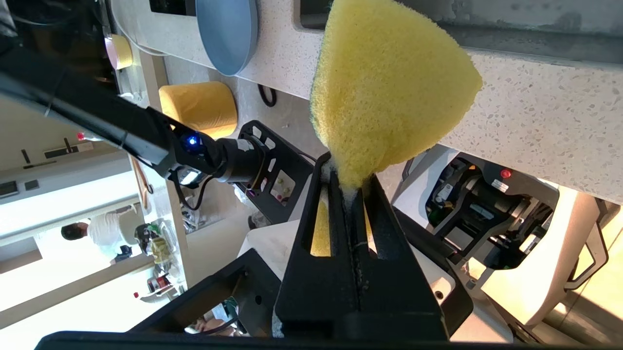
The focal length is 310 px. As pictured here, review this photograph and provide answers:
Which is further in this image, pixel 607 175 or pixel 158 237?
pixel 158 237

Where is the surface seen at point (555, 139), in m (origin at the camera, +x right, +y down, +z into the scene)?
(0.206, -0.030, 0.263)

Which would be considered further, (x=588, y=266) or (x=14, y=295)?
(x=14, y=295)

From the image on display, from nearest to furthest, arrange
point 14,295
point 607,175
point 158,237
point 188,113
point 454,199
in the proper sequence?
point 607,175 → point 454,199 → point 158,237 → point 188,113 → point 14,295

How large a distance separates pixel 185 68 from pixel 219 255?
2013 millimetres

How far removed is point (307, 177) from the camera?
1.845ft

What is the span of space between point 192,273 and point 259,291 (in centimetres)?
143.6

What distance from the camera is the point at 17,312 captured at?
2982 millimetres

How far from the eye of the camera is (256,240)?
30.6cm

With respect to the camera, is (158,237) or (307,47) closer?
(307,47)

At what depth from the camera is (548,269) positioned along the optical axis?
0.86 metres

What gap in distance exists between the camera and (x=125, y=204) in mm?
3399

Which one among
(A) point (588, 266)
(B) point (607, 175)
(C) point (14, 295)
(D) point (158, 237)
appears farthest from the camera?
(C) point (14, 295)

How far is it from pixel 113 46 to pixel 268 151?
850mm

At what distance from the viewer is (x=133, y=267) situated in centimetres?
366.1

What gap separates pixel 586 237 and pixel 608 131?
0.79 m

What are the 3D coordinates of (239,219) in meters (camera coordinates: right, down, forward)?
(-0.556, 0.336, 2.389)

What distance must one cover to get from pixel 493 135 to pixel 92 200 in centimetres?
370.3

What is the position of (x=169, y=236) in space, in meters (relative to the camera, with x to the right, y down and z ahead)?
(-0.689, 0.293, 1.505)

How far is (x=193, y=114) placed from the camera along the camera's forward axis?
7.182 feet

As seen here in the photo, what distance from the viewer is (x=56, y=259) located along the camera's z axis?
11.325 ft

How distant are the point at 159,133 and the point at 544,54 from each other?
468 millimetres

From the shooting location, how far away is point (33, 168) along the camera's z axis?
2.81 metres
